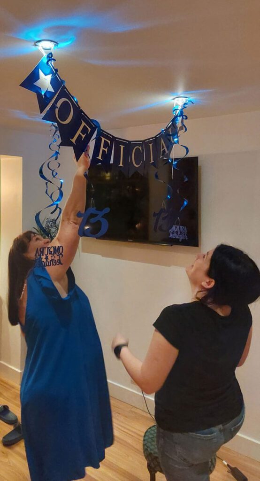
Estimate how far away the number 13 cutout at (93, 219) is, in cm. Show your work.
Endpoints: (79, 226), (108, 226)
Physical size ≈ 11.1 cm
Size in the image = 108 - 79 = 29 px
Focal length ≈ 380 px
Depth = focal length · physical size / size in the image = 380 · 11.1 / 29 = 145.4 cm
